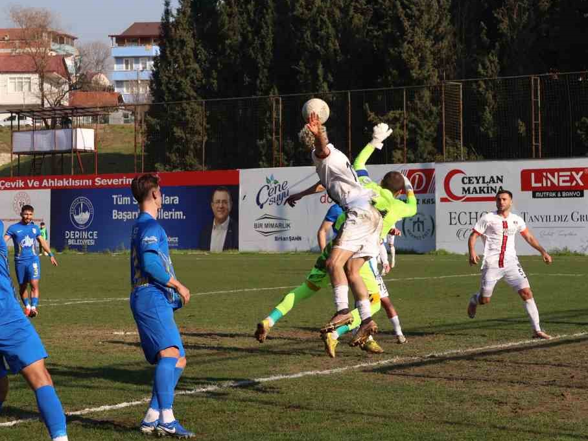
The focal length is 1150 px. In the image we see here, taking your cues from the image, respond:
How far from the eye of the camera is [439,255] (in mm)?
40874

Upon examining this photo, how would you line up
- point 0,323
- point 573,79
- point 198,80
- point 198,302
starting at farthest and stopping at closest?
point 198,80 > point 573,79 > point 198,302 > point 0,323

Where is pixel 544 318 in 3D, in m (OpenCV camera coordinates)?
(3.86, 1.51, 17.63)

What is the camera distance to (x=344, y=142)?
51489mm

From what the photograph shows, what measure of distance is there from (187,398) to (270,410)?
1066mm

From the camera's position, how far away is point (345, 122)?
169 feet

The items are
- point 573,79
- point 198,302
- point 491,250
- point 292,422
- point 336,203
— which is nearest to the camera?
point 292,422

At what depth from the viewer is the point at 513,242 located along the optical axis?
1543cm

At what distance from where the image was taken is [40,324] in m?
17.7

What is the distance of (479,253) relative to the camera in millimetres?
38655

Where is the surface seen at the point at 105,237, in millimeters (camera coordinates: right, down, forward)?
(-8173, 740, 50208)

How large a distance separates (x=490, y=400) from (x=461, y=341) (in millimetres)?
4583

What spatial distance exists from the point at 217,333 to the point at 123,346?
5.81ft

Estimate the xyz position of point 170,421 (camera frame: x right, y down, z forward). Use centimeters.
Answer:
(-90, 146, 846)

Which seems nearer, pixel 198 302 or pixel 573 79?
pixel 198 302

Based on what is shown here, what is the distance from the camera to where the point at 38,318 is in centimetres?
1872

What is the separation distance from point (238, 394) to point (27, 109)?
53.5 meters

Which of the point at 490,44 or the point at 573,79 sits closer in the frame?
the point at 573,79

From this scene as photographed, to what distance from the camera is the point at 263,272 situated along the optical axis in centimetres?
3214

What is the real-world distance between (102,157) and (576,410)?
5395 cm

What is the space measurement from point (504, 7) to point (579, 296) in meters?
35.8

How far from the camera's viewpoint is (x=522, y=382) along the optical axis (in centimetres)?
1093

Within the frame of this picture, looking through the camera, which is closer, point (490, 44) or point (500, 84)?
point (500, 84)
